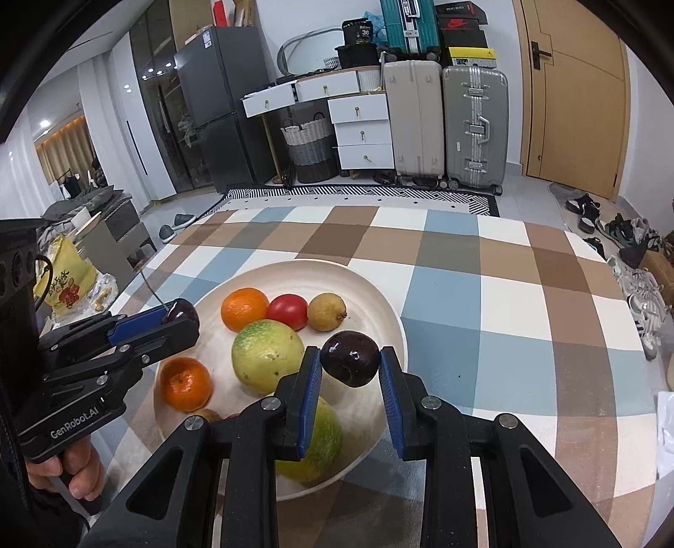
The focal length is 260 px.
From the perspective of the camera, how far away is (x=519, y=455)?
0.05m

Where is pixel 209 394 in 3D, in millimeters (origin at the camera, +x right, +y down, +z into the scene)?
(-106, 78, 164)

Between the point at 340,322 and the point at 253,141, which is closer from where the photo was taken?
the point at 340,322

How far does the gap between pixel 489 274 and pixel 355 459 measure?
0.656 ft

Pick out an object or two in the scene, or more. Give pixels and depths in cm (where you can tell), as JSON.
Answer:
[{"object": "warm lit strip", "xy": [55, 139]}, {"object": "dark plum", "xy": [350, 358], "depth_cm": 11.4}]

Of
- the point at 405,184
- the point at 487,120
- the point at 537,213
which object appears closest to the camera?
the point at 487,120

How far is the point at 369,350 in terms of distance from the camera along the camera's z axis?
0.12m

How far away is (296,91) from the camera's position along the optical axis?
4.519 feet

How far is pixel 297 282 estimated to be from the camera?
242mm

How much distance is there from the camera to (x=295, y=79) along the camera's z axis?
4.492ft

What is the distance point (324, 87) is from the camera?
1329 mm

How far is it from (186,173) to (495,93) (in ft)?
11.10

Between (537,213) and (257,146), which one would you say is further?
(257,146)

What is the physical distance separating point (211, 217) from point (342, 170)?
66.68 inches

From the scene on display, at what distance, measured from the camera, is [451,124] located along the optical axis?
4.197ft

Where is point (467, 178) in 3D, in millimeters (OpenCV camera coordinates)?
(801, -764, 1503)

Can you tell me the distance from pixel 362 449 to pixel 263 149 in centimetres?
245.8

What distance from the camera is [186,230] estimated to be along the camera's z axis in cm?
44.0
